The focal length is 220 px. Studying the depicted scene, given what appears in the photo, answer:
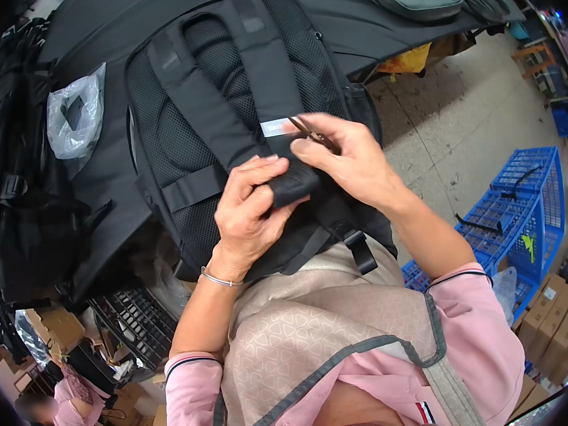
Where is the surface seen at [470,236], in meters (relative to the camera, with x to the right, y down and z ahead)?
(1.133, 0.151, 0.961)

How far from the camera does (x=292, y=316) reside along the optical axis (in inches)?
8.21

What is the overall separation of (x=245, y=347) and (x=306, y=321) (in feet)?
0.255

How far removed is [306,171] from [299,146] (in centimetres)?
2.7

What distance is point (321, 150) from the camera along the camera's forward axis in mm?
206

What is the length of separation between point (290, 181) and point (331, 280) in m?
0.190

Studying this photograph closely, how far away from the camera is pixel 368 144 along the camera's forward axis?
194 millimetres

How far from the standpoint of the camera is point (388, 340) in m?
0.147

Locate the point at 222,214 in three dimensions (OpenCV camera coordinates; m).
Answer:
(-0.061, 0.001, 0.213)

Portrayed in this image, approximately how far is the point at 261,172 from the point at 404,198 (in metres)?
0.146

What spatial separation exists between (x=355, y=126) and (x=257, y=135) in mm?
140

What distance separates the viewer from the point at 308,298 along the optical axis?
0.284 meters

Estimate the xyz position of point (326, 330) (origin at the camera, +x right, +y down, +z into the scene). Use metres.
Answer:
(0.041, 0.113, 0.186)

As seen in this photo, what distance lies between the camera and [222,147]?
25.4cm

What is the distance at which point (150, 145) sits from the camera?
25.3 centimetres

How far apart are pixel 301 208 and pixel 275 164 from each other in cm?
11.2

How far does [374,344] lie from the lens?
150mm

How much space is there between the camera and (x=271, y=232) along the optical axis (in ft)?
0.784

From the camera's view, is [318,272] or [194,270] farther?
[318,272]
